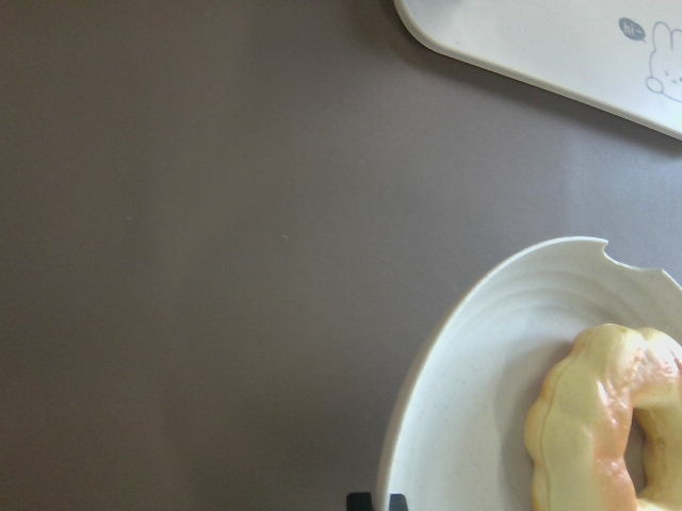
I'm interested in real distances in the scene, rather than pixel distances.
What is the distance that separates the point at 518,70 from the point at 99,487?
0.327 meters

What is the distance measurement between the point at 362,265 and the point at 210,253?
0.267 feet

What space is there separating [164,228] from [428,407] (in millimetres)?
147

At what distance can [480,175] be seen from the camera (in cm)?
30.9

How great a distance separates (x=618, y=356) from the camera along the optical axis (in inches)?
7.14

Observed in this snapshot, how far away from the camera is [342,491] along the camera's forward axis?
252mm

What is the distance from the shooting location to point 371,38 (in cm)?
29.1

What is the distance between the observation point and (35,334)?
21.0 cm

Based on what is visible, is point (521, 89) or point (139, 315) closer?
point (139, 315)

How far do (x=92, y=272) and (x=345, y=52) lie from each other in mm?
179

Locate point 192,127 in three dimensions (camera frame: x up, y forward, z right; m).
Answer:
(0.065, 0.246, -0.074)

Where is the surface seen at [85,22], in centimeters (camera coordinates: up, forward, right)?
(11.1, 23.3, -12.1)

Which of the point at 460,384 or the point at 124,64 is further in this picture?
the point at 124,64

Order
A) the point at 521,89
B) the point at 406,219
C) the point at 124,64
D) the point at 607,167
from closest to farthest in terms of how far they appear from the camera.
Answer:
the point at 124,64, the point at 406,219, the point at 521,89, the point at 607,167

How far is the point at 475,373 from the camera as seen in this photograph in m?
0.176

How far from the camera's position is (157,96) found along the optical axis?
0.241 m

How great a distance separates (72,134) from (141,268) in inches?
2.68

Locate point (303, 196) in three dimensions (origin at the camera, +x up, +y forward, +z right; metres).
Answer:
(0.033, 0.263, -0.020)

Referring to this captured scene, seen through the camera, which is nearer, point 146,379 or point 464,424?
point 464,424

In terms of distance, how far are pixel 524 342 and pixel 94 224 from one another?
0.190m

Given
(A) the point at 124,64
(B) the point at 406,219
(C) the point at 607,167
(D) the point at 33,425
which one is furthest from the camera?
(C) the point at 607,167

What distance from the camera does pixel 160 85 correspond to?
242mm

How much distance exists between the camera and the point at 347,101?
0.281m
